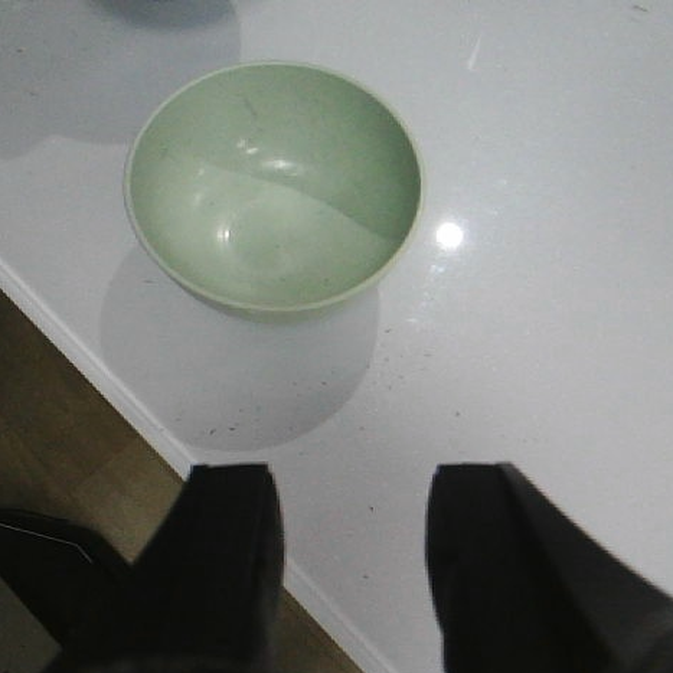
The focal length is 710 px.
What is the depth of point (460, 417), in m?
0.342
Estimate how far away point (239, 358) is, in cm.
34.6
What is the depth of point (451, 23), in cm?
44.5
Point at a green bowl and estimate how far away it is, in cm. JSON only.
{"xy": [274, 176], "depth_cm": 36.9}
